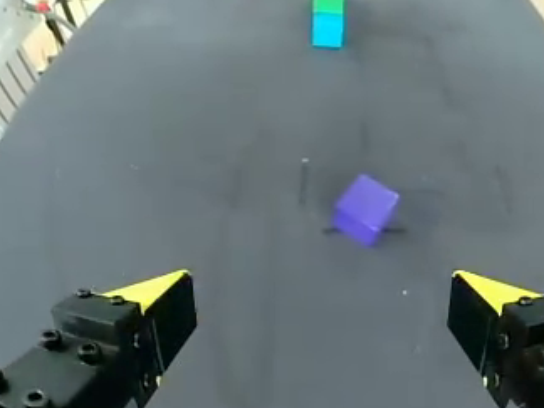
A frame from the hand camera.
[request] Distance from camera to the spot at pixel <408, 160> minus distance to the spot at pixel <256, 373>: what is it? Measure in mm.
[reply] approximately 60 millimetres
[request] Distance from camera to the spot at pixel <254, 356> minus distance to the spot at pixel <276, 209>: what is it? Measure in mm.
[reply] approximately -48 millimetres
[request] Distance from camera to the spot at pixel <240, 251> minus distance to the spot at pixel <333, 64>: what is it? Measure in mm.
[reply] approximately -82 millimetres
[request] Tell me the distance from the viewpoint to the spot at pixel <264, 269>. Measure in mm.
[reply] approximately 228 millimetres
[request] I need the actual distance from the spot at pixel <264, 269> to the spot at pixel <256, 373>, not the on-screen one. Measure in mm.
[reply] approximately 68 millimetres
